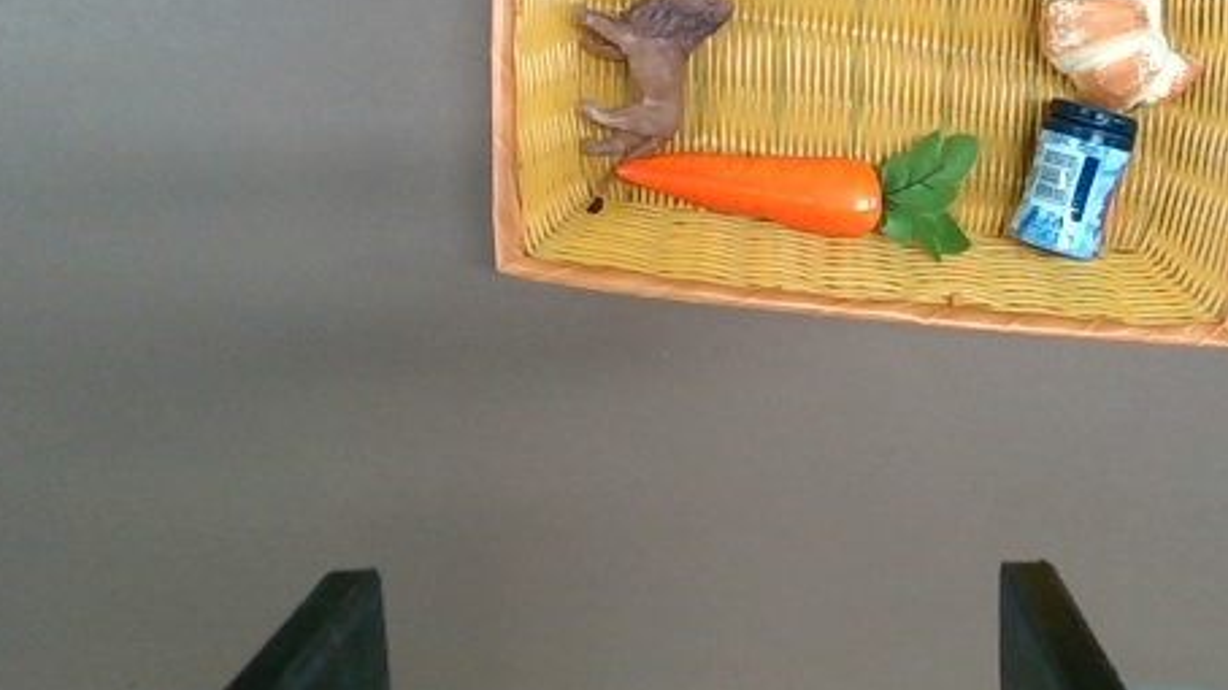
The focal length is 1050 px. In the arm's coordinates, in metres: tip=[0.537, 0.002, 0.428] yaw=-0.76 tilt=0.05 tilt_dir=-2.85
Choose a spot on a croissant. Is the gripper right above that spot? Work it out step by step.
Croissant: at (1099, 25)
Going straight down, the gripper lands at: (757, 190)
Error right in the picture ≈ 0.174 m
Error up in the picture ≈ 0.084 m
Picture right, in the arm's axes = (cos(yaw), sin(yaw)) = (cos(-0.76), sin(-0.76)) = (0.725, -0.689)
Picture up, in the arm's axes = (-sin(yaw), cos(yaw)) = (0.689, 0.725)
Move = error right × picture right + error up × picture up = 0.174 × (0.725, -0.689) + 0.084 × (0.689, 0.725) = (0.184, -0.059) m
New position = tip + move = (0.537, 0.002) + (0.184, -0.059) = (0.721, -0.057) m
Length of the move = √(0.184² + (-0.059)²) = 0.193 m
Lined up (within 0.02 m)? 0.193 ≥ 0.02, so no
